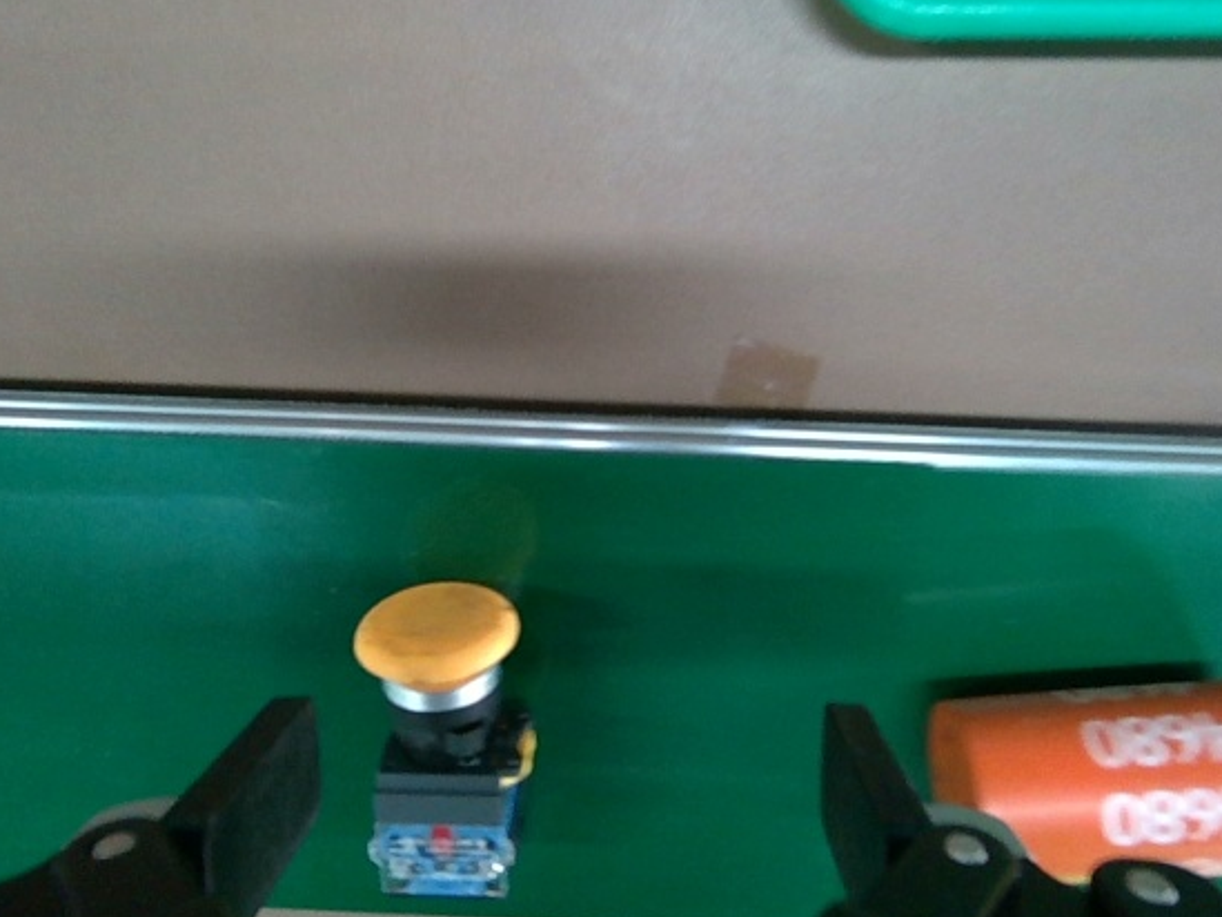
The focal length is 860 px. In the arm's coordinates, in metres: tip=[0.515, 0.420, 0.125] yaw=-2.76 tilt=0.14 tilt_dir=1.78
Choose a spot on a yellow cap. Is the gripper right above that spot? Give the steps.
Yellow cap: at (439, 633)
Going straight down, the gripper lands at: (597, 581)
Offset right in the image ~ -0.038 m
Offset up in the image ~ -0.006 m
Image right, in the arm's axes = (cos(yaw), sin(yaw)) = (cos(-2.76), sin(-2.76)) = (-0.928, -0.372)
Image up, in the arm's axes = (-sin(yaw), cos(yaw)) = (0.372, -0.928)
Move = offset right * image right + offset up * image up = -0.038 * (-0.928, -0.372) + (-0.006) * (0.372, -0.928) = (0.033, 0.020) m
Goal = tip + move = (0.515, 0.420) + (0.033, 0.020) = (0.548, 0.440) m
Length of the move = sqrt(0.033**2 + 0.020**2) = 0.039 m
Lined up (within 0.02 m)? 0.039 >= 0.02, so no
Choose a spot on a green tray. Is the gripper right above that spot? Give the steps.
Green tray: at (143, 566)
Going straight down, the gripper lands at: (597, 581)
Offset right in the image ~ -0.119 m
Offset up in the image ~ 0.005 m
Image right, in the arm's axes = (cos(yaw), sin(yaw)) = (cos(-2.76), sin(-2.76)) = (-0.928, -0.372)
Image up, in the arm's axes = (-sin(yaw), cos(yaw)) = (0.372, -0.928)
Move = offset right * image right + offset up * image up = -0.119 * (-0.928, -0.372) + 0.005 * (0.372, -0.928) = (0.112, 0.040) m
Goal = tip + move = (0.515, 0.420) + (0.112, 0.040) = (0.627, 0.460) m
Length of the move = sqrt(0.112**2 + 0.040**2) = 0.119 m
Lined up (within 0.02 m)? 0.119 >= 0.02, so no
